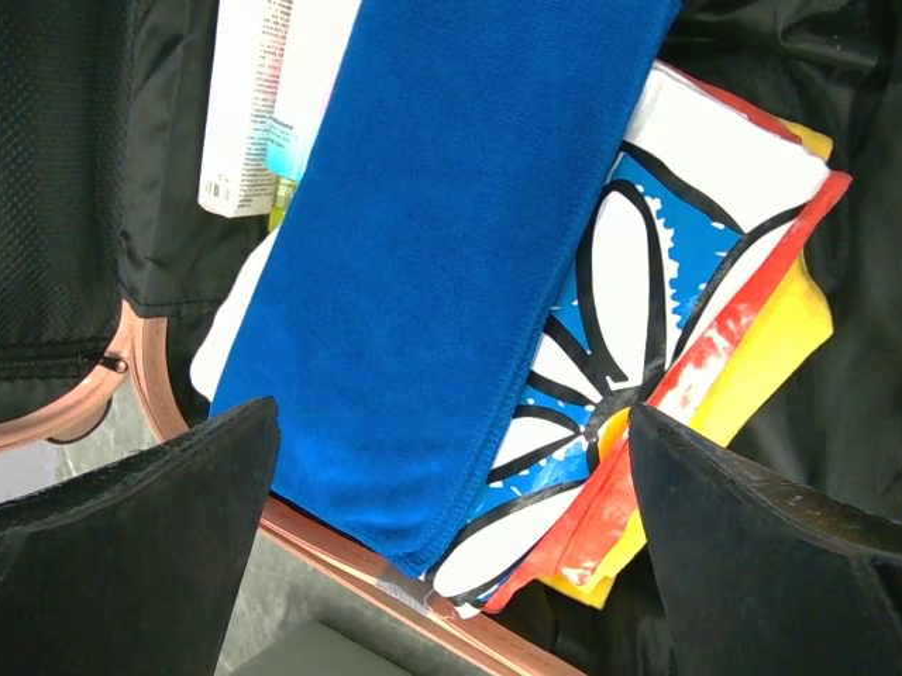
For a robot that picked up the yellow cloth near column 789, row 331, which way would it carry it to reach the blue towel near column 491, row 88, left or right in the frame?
left
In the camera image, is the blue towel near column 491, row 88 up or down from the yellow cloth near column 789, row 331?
up
